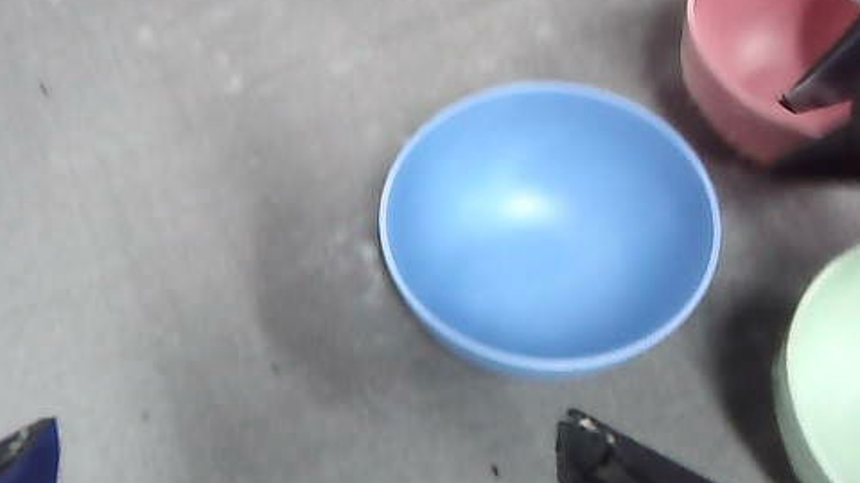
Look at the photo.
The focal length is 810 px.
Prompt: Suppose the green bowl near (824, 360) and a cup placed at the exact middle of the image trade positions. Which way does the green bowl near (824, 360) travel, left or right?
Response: left

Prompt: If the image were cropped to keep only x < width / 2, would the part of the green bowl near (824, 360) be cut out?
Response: yes

